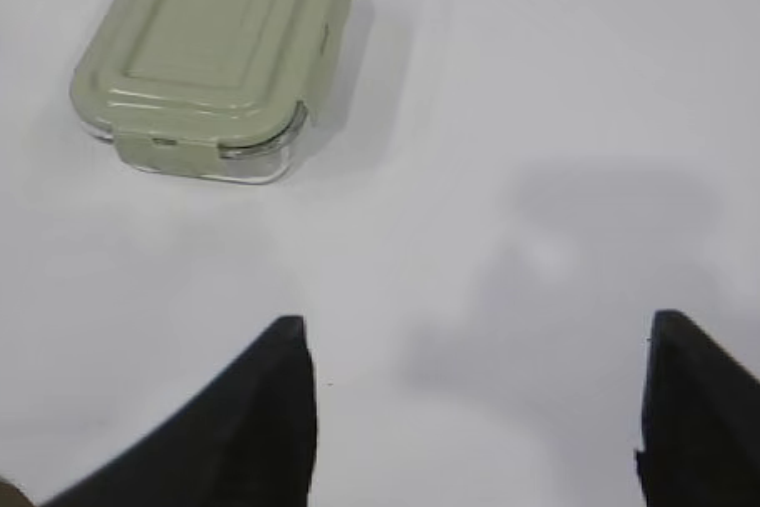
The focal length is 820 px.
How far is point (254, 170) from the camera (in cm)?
38.3
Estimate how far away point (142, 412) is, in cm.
33.9
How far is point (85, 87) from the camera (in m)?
0.36
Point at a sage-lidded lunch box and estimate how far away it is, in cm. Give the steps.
Pixel: (207, 65)
Opposite edges: (102, 23), (330, 78)
Apparent span = √((330 − 102)² + (78 − 23)²) = 235 px
True span ≈ 10.7 cm
Distance = focal length × true span / apparent span = 820 × 10.7 / 235 = 37.3 cm
